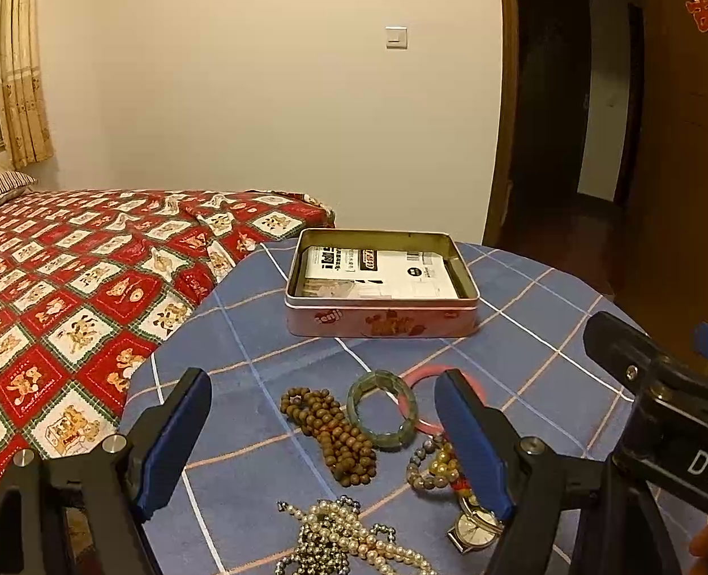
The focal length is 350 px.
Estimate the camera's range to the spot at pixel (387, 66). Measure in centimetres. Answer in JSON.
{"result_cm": 123}
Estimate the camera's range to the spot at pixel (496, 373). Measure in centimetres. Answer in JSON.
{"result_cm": 31}
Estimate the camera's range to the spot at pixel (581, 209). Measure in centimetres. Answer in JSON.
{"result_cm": 268}
